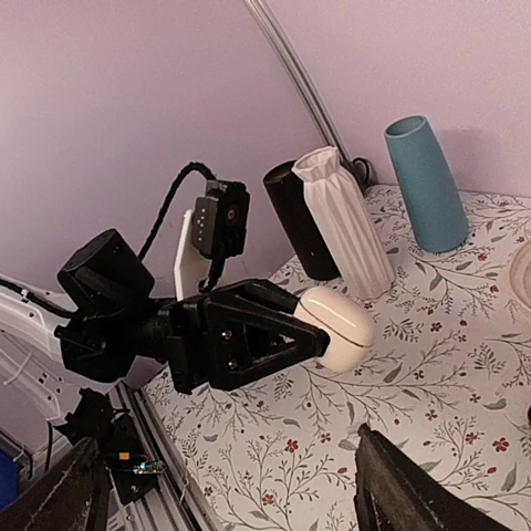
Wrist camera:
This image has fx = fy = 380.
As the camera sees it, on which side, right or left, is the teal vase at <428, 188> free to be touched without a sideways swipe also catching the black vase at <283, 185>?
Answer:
right
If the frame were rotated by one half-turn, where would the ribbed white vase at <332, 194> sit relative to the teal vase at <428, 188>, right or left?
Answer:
right
